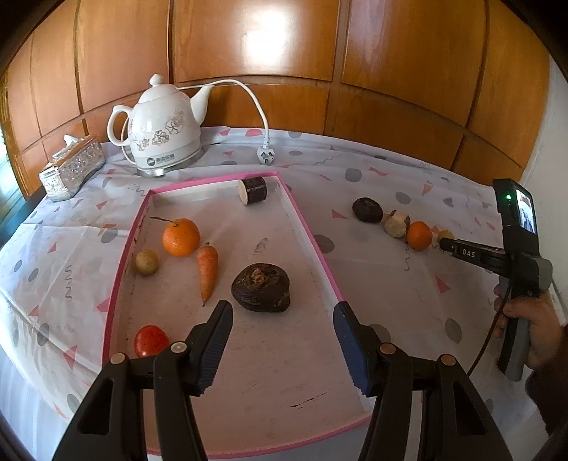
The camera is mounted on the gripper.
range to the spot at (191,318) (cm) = 16.6
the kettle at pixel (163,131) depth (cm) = 29.6
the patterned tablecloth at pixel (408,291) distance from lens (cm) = 20.3
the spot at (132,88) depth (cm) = 35.5
